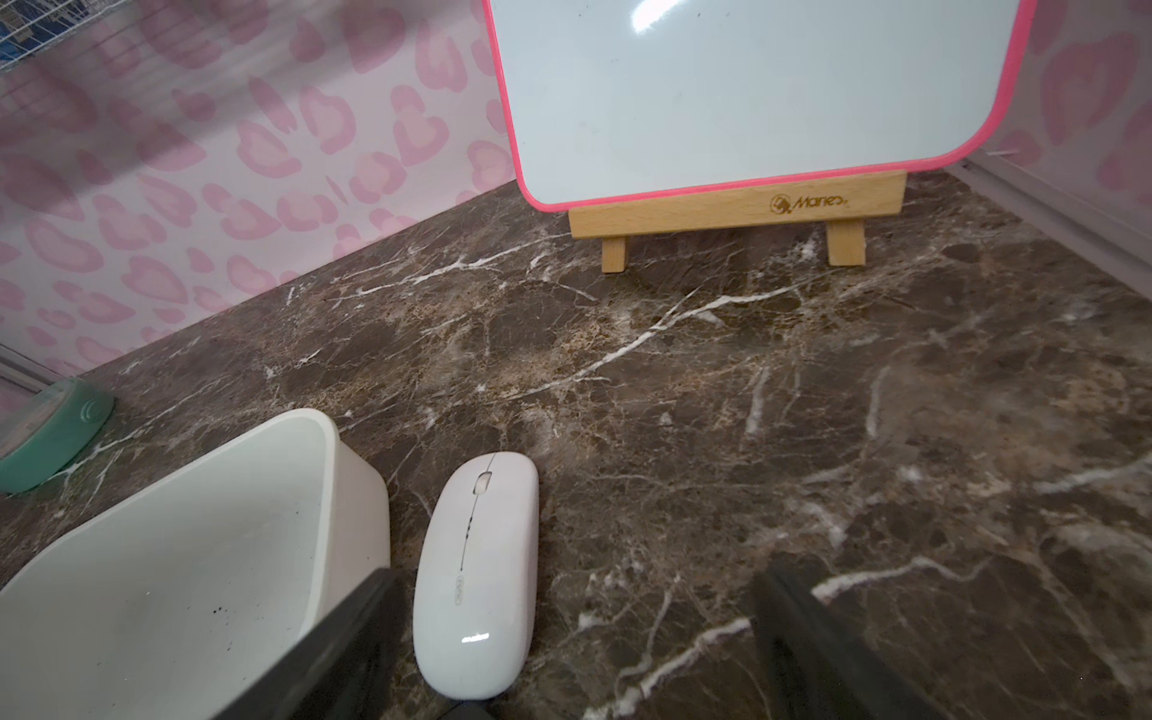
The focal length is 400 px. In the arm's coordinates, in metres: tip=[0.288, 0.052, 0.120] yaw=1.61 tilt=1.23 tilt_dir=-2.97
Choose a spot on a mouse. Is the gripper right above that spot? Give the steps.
Mouse: pixel (474, 603)
Going straight down, the gripper lands at: (661, 666)
Offset right in the picture ≈ -0.075 m
Offset up in the picture ≈ 0.020 m
Picture right, in the arm's axes = (cos(yaw), sin(yaw)) = (cos(1.61), sin(1.61)) = (-0.039, 0.999)
Picture up, in the arm's axes = (-sin(yaw), cos(yaw)) = (-0.999, -0.039)
Move = offset right · picture right + offset up · picture up = -0.075 · (-0.039, 0.999) + 0.020 · (-0.999, -0.039) = (-0.017, -0.076) m
New position = tip + move = (0.288, 0.052) + (-0.017, -0.076) = (0.271, -0.024) m
Length of the move = √((-0.017)² + (-0.076)²) = 0.078 m
Lined up (within 0.02 m)? 0.078 ≥ 0.02, so no
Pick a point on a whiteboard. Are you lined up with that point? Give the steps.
Whiteboard: pixel (662, 96)
Going straight down, the gripper lands at: (661, 666)
Offset right in the picture ≈ 0.057 m
Offset up in the picture ≈ 0.253 m
Picture right, in the arm's axes = (cos(yaw), sin(yaw)) = (cos(1.61), sin(1.61)) = (-0.039, 0.999)
Picture up, in the arm's axes = (-sin(yaw), cos(yaw)) = (-0.999, -0.039)
Move = offset right · picture right + offset up · picture up = 0.057 · (-0.039, 0.999) + 0.253 · (-0.999, -0.039) = (-0.255, 0.047) m
New position = tip + move = (0.288, 0.052) + (-0.255, 0.047) = (0.033, 0.099) m
Length of the move = √((-0.255)² + 0.047²) = 0.259 m
Lined up (within 0.02 m)? 0.259 ≥ 0.02, so no
